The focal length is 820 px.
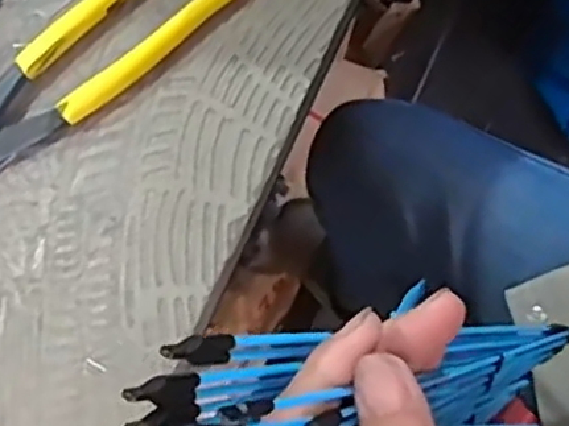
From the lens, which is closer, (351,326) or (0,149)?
(351,326)

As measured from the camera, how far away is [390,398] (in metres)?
0.234

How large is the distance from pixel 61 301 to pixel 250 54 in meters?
0.141

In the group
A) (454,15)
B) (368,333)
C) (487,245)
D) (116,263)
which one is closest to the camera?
(368,333)

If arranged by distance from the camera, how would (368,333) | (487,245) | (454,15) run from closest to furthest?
(368,333) → (487,245) → (454,15)

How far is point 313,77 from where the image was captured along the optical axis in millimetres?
382

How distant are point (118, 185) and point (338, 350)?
179 mm

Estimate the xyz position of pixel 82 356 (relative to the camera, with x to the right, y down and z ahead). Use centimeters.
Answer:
(-8.6, 6.2, 36.2)

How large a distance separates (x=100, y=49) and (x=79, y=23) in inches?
0.61

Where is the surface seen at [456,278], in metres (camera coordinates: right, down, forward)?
(0.117, 0.045, 0.553)

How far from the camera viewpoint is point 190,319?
360 millimetres

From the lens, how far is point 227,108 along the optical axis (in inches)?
15.02

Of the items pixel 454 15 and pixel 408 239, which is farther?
pixel 454 15

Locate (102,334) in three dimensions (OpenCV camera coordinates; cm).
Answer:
(-7.8, 5.2, 36.3)

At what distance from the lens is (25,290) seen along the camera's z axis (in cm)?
37.2

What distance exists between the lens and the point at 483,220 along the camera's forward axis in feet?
1.781

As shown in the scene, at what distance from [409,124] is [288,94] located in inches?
8.21

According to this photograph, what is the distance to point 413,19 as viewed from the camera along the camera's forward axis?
1069mm

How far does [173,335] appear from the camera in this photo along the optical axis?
1.172 feet

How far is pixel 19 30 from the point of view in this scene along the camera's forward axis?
0.403 metres

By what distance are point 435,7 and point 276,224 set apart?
0.362m

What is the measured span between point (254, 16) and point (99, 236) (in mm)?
127

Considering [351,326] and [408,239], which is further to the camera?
[408,239]
